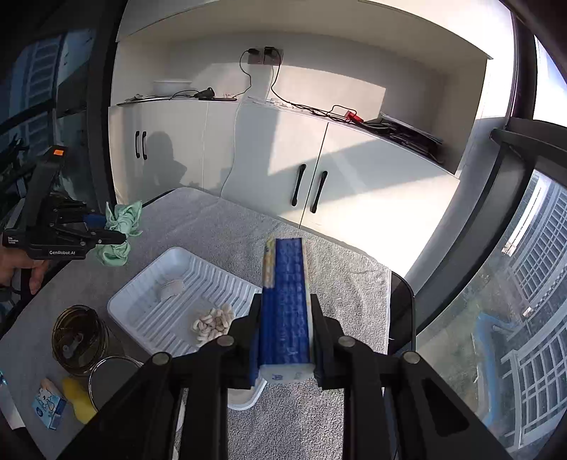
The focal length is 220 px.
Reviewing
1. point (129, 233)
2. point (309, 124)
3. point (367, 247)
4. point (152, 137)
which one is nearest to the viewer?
point (129, 233)

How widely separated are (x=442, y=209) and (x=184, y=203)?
0.731m

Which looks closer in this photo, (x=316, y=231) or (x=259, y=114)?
(x=259, y=114)

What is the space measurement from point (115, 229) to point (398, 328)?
1.731ft

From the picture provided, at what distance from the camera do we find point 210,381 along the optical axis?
56 millimetres

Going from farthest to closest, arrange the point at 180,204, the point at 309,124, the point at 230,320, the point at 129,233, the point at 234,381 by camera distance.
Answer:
the point at 180,204 → the point at 309,124 → the point at 230,320 → the point at 129,233 → the point at 234,381

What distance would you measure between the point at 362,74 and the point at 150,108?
885 mm

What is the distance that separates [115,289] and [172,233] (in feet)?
0.654

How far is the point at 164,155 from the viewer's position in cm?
72.4

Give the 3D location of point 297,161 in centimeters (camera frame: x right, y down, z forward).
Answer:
(3.6, -23.4, 57.0)

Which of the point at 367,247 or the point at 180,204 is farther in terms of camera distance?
the point at 367,247

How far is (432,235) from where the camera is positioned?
52.3cm

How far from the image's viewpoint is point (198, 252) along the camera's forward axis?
44.3 cm

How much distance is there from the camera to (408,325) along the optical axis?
15.67 inches

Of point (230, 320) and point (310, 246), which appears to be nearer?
point (230, 320)

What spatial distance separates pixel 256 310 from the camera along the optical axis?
0.319 ft

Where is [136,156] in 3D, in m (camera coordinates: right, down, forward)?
(-0.696, -0.422, 0.785)

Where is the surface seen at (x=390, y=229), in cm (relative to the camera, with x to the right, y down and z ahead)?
(30.4, -4.5, 56.8)

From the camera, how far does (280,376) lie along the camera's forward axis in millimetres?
82

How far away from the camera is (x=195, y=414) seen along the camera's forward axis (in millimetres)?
42

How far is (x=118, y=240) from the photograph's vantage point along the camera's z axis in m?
0.220

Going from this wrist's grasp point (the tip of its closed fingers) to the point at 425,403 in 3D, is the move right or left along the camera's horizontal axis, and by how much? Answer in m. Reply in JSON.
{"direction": "right", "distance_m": 0.042}

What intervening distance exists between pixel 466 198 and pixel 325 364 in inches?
24.11

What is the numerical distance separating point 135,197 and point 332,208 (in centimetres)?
99.6

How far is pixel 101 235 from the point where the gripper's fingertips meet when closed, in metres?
0.239

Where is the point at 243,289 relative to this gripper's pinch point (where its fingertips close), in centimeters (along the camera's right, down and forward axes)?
(-7.1, 4.0, 24.1)

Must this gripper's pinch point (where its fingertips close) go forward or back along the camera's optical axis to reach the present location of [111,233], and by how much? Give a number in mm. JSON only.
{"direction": "forward", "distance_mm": 80}
